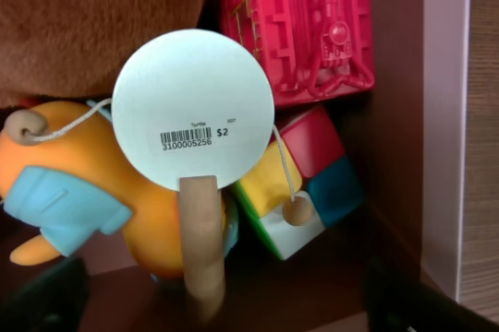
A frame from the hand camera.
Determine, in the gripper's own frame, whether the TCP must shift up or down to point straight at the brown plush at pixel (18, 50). up
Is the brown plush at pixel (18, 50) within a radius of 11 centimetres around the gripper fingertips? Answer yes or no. yes
